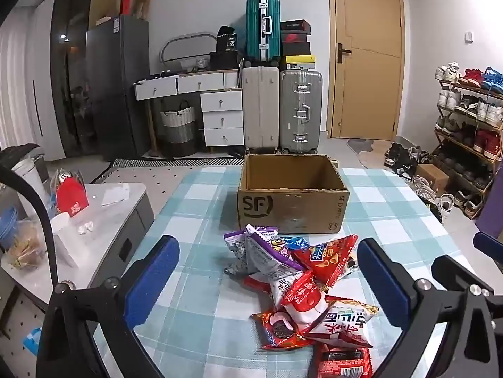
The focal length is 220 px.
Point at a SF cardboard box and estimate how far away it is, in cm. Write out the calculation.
Position in the image: (295, 194)
Opposite edges: (237, 194), (349, 194)
Apparent span = 349 - 237 = 112 px
True span: about 19.9 cm
Depth = focal length * true span / apparent span = 220 * 19.9 / 112 = 39.1 cm
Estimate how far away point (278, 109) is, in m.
1.755
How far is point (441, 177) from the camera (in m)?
1.250
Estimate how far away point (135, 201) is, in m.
0.656
